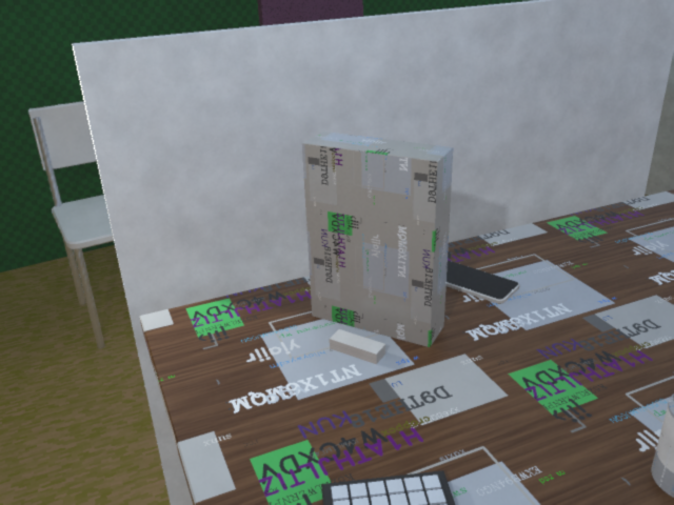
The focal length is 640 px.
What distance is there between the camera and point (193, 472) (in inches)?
27.74

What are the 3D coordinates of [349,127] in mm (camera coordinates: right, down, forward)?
(21, -217, 1121)

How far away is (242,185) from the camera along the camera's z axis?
108.6 cm

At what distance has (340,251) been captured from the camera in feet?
2.94

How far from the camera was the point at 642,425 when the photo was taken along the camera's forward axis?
0.75 m

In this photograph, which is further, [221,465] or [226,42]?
[226,42]

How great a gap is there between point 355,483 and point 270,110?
2.037ft

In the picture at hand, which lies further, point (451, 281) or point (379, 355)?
point (451, 281)

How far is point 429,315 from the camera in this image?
872mm

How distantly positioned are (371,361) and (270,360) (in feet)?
0.45

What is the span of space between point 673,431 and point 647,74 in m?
0.96

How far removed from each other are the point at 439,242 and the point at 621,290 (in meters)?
0.36

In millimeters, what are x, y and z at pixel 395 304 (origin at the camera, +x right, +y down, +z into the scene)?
(81, 72, 891)

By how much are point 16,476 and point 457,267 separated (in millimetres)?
1567

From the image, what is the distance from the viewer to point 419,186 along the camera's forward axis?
79.6cm

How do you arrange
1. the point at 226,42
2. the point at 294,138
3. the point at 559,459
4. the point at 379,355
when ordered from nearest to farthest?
the point at 559,459 < the point at 379,355 < the point at 226,42 < the point at 294,138

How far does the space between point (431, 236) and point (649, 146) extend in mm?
874

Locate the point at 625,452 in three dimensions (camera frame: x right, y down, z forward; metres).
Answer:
(0.318, 0.221, 0.710)

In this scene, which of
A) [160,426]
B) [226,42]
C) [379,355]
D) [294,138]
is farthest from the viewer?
[160,426]

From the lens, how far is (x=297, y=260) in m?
1.19

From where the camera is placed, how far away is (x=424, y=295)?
33.90 inches

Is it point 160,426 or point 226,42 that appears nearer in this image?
point 226,42

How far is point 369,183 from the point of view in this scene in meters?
0.83
